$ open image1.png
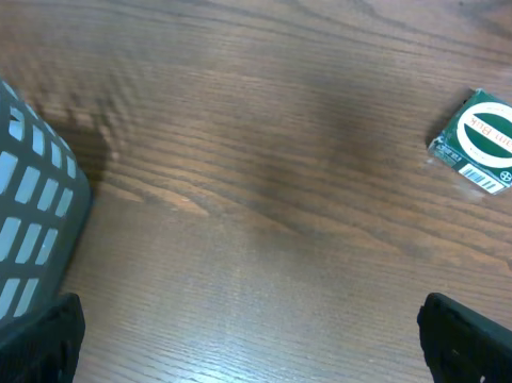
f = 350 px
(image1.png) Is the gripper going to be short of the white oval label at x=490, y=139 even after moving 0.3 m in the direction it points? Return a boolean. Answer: false
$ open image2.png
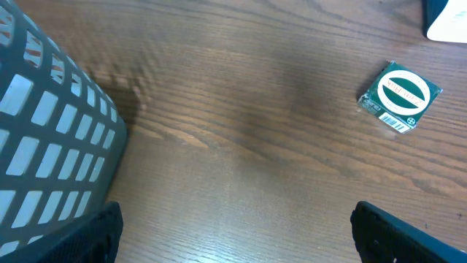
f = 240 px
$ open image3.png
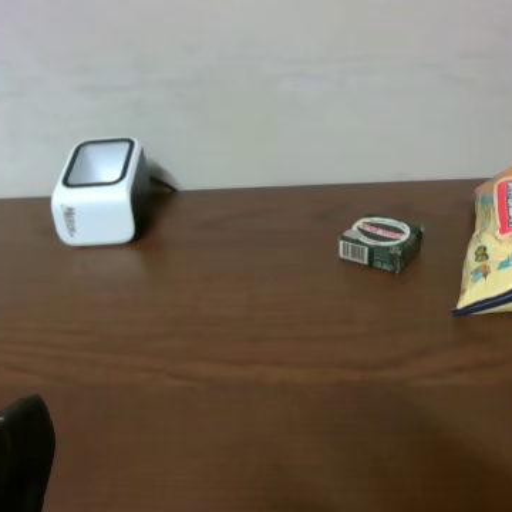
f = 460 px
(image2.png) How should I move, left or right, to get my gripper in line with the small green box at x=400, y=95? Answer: right
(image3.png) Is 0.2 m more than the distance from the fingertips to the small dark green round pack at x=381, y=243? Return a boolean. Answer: false
